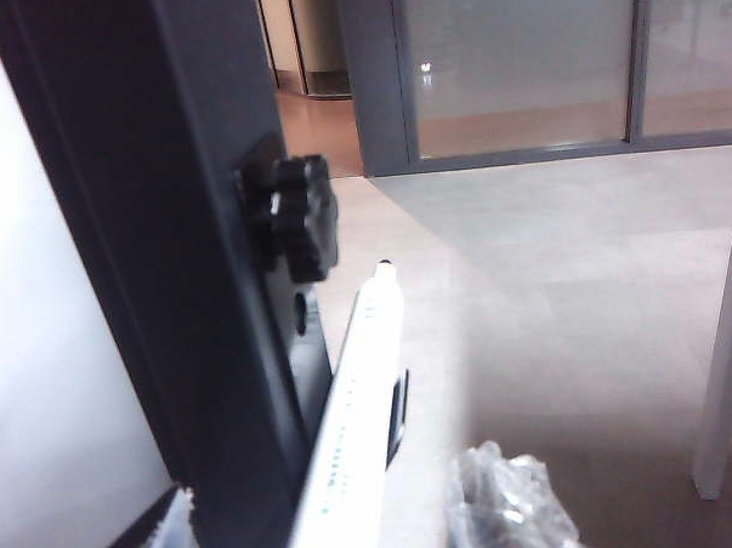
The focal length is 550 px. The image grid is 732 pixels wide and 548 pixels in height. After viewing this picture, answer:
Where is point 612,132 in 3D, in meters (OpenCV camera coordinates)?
(1.190, -0.683, 2.667)

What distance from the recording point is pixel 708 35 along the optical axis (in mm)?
2473

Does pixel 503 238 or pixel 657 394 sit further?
pixel 503 238

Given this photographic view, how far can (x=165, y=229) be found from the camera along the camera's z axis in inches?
3.41

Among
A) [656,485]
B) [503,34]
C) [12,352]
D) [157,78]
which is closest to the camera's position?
[157,78]

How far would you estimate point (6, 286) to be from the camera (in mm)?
116

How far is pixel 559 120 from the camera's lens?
8.685ft

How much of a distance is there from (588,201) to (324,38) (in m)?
1.59

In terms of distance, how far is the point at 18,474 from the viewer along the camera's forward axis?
14.3cm

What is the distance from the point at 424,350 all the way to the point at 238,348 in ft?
4.78

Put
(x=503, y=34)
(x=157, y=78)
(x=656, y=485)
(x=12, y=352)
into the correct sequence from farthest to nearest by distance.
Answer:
(x=503, y=34), (x=656, y=485), (x=12, y=352), (x=157, y=78)

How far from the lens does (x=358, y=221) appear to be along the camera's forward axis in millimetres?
2378

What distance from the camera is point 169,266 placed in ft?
0.29

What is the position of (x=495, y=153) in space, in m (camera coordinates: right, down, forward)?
(0.641, -0.596, 2.721)

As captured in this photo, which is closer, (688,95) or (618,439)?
(618,439)

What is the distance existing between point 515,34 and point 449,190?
748 mm

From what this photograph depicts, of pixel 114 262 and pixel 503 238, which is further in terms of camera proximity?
pixel 503 238

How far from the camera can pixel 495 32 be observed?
247.9 cm

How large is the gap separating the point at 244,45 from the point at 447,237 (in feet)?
6.77

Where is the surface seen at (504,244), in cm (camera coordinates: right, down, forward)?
(50.6, -10.9, 201.2)

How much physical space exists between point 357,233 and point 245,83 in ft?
7.15

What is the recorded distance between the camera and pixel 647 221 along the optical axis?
204.2 cm
